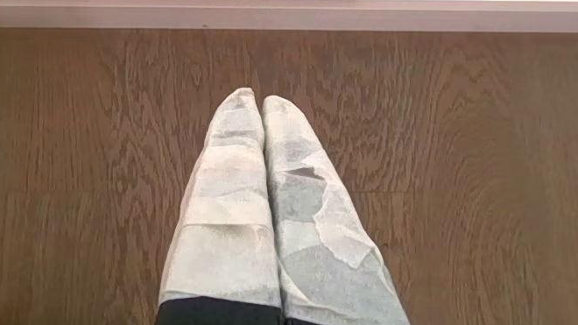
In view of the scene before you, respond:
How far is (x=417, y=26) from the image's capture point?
807 millimetres

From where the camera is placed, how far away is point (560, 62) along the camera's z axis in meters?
0.845

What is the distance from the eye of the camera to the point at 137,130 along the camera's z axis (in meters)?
0.726

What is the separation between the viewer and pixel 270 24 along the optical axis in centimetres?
77.4

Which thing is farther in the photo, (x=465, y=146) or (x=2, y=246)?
(x=465, y=146)

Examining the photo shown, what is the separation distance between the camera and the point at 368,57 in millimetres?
799

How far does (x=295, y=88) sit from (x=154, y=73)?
0.193 metres

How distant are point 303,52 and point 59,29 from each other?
340 millimetres

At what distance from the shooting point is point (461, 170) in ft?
2.580

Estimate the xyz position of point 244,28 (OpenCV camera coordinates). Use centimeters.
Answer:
(-6.3, -18.7, 77.8)

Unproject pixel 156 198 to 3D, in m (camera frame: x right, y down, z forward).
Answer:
(-0.172, 0.046, 0.711)

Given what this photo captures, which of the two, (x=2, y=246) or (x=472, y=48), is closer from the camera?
(x=2, y=246)

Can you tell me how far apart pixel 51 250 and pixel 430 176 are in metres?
0.500

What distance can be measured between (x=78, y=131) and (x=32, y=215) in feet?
0.402

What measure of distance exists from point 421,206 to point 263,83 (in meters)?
0.263

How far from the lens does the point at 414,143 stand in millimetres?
783

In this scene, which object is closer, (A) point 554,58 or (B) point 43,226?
(B) point 43,226

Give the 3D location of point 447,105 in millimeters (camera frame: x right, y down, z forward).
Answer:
(212, -78, 802)

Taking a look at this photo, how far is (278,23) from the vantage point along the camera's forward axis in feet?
2.546

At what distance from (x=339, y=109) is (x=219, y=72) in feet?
0.558

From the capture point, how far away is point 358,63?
0.795 metres
